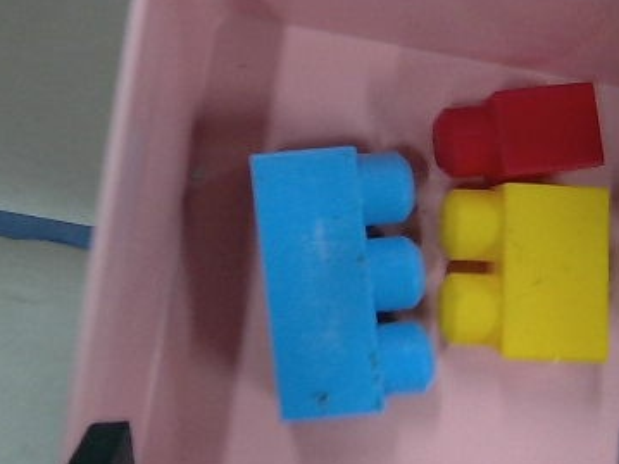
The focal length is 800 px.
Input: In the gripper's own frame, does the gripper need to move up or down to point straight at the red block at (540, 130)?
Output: Up.
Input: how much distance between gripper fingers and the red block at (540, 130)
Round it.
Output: 7 inches.
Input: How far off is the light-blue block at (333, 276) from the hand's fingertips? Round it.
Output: 5 inches.
